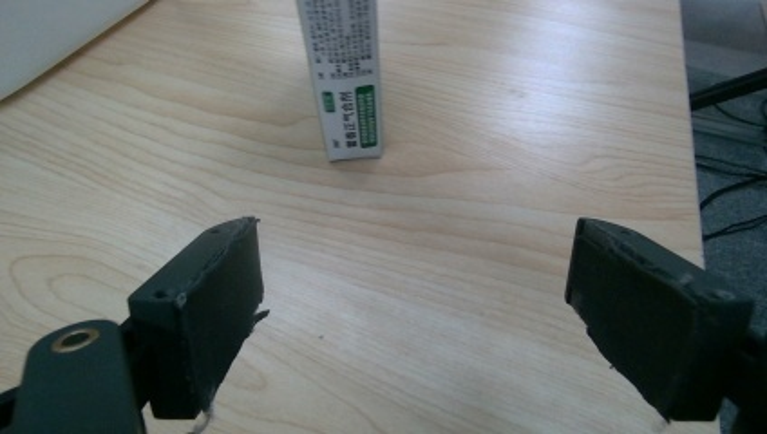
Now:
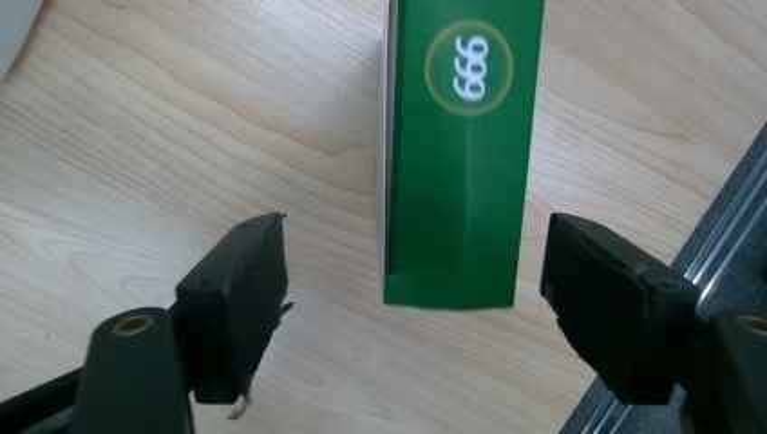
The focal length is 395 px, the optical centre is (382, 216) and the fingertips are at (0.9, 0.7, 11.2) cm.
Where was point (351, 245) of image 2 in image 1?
[307, 194]
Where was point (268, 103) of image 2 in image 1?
[228, 100]
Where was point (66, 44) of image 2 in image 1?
[65, 85]
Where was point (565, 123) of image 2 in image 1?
[504, 85]
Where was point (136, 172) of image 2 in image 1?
[84, 158]
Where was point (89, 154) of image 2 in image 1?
[42, 149]
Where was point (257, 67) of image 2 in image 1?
[222, 81]
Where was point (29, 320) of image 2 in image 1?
out of view
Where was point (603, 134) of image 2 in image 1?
[544, 88]
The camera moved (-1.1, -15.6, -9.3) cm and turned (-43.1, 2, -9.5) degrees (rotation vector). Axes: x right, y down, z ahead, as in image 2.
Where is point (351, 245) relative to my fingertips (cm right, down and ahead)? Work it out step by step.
In image 1: (307, 194)
Lens distortion: small
With the camera's turn undone = (307, 194) rotated by (43.1, -2, 9.5) degrees = (294, -222)
Shift in y = -222 − 245 = -467 px
Pixels from centre = -222 − 216 = -438 px
Depth = (focal length × move down − pixels from centre × move ahead) ÷ shift = (395 × (-15.6) − (-438) × (-9.3)) ÷ (-467) = (-6162 − 4073.4) ÷ (-467) = -10235.4 ÷ (-467) = 21.9 cm
Right of the camera = (x − centre x) × depth ÷ focal length = (351 − 382) × 21.9 ÷ 395 = -1.7 cm
Down from the camera = (y − centre y) × depth ÷ focal length = (245 − 216) × 21.9 ÷ 395 = 1.6 cm
Offset = (right, down, depth) − fingertips = (-1.7, 1.6, 21.9) − (0.9, 0.7, 11.2) = (-2.6, 0.9, 10.7) cm
If I closed now, would that point be between the fingertips? no
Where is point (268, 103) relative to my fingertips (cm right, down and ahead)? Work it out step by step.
In image 1: (228, 100)
Lens distortion: small
With the camera's turn undone = (228, 100) rotated by (43.1, -2, 9.5) degrees = (136, -538)
Shift in y = -538 − 103 = -641 px
Pixels from centre = -538 − 216 = -754 px
Depth = (focal length × move down − pixels from centre × move ahead) ÷ shift = (395 × (-15.6) − (-754) × (-9.3)) ÷ (-641) = (-6162 − 7012.2) ÷ (-641) = -13174.2 ÷ (-641) = 20.6 cm
Right of the camera = (x − centre x) × depth ÷ focal length = (268 − 382) × 20.6 ÷ 395 = -5.9 cm
Down from the camera = (y − centre y) × depth ÷ focal length = (103 − 216) × 20.6 ÷ 395 = -5.9 cm
Offset = (right, down, depth) − fingertips = (-5.9, -5.9, 20.6) − (0.9, 0.7, 11.2) = (-6.8, -6.6, 9.4) cm
If I closed now, would that point be between the fingertips? no
